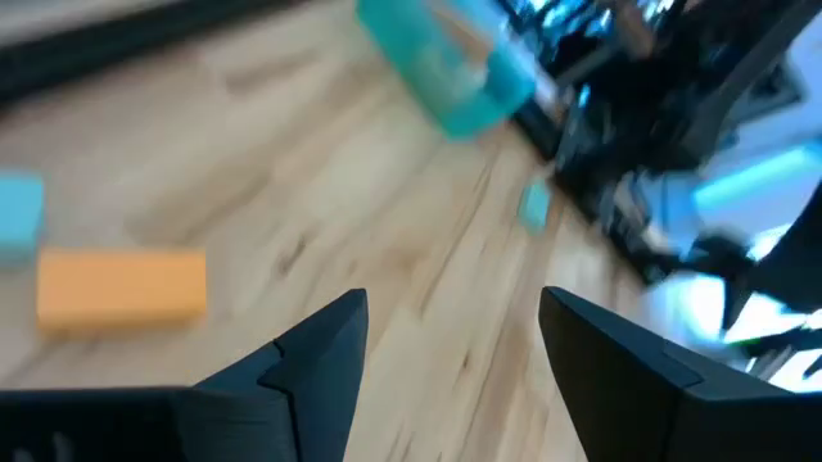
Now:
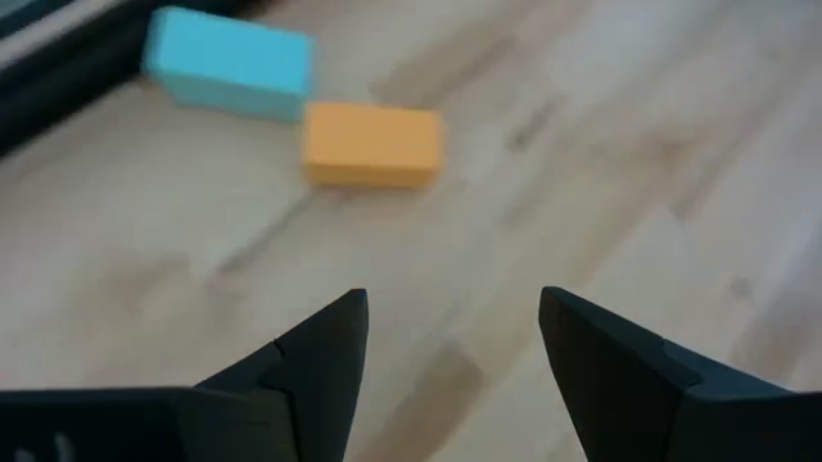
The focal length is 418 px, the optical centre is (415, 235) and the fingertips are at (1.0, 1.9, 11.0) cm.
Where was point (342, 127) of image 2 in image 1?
[89, 275]
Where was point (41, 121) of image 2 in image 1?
out of view
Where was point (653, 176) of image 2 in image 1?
[396, 284]
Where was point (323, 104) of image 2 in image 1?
[63, 252]
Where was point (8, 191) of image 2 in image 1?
out of view
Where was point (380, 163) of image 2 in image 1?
[140, 309]
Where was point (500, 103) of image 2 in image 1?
[262, 233]
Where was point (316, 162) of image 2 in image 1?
[54, 312]
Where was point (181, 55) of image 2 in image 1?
out of view
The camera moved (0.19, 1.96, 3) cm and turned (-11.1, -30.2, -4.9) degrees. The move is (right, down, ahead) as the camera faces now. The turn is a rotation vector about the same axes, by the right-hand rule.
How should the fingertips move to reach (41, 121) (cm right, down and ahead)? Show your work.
In image 1: out of view, so can't triangulate
Estimated depth ~ 18.0 cm
Right of the camera ~ -16.3 cm
Down from the camera ~ -5.0 cm
From the fingertips = (right, down, depth) - fingertips = (-16.3, -5.0, 18.0) - (1.0, 1.9, 11.0) = (-17.3, -6.9, 7.0) cm
Would the fingertips close on that exact spot? no
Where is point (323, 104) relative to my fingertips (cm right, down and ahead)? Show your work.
In image 1: (63, 252)
Lens distortion: small
With the camera's turn undone = (63, 252) rotated by (11.1, 30.2, 4.9) degrees = (343, 159)
Disparity in y = 159 - 104 = 55 px
Pixels from centre = 159 - 235 = -76 px
Depth = (focal length * move down - pixels from centre * move ahead) / disparity = (418 * 1.96 - (-76) * 3) / 55 = (819.28 - (-228)) / 55 = 1047.28 / 55 = 19.0 cm
Right of the camera = (x - centre x) * depth / focal length = (323 - 415) * 19.0 / 418 = -4.2 cm
Down from the camera = (y - centre y) * depth / focal length = (104 - 235) * 19.0 / 418 = -6.0 cm
From the fingertips = (right, down, depth) - fingertips = (-4.2, -6.0, 19.0) - (1.0, 1.9, 11.0) = (-5.2, -7.9, 8.0) cm
Would the fingertips close on that exact spot? no
